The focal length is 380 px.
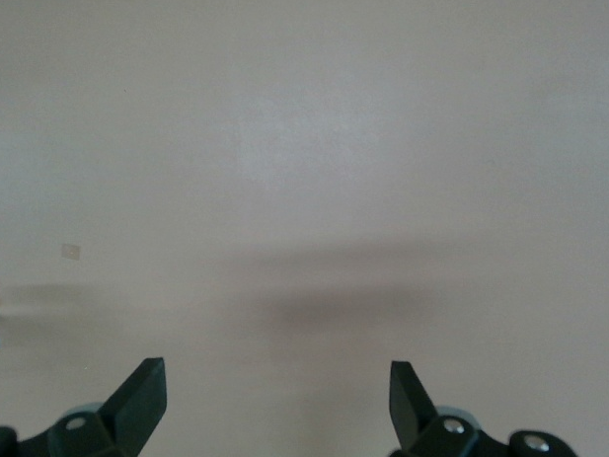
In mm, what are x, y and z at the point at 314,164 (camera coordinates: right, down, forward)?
(15, -95, 566)

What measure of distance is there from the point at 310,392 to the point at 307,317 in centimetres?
12.4

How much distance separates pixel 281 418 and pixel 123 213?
16.07 inches

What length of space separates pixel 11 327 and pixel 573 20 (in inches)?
37.95

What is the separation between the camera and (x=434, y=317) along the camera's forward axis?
1.917 ft

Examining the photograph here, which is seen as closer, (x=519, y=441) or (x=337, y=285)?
(x=519, y=441)

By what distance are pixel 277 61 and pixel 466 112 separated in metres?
0.28

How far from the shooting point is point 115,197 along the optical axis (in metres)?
0.58

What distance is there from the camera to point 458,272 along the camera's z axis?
57.6 cm

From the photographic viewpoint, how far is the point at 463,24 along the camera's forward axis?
536 mm

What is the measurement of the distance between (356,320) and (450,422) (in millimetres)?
490

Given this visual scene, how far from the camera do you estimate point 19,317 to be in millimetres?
607

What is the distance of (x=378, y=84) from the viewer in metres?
0.55

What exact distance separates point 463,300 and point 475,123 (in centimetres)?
26.4

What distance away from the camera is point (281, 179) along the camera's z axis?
570 mm

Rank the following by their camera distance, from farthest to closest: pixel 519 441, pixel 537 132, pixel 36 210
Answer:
pixel 36 210 > pixel 537 132 > pixel 519 441

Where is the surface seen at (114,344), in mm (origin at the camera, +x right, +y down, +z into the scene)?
(-303, 186, 607)

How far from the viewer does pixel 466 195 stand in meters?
0.56

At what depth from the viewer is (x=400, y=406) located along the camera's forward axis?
13.6 centimetres

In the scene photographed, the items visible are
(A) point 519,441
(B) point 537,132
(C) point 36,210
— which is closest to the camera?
(A) point 519,441

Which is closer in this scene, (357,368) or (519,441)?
(519,441)

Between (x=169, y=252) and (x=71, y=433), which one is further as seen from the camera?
(x=169, y=252)

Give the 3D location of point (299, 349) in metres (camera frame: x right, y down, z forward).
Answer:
(-0.008, 0.190, 0.597)
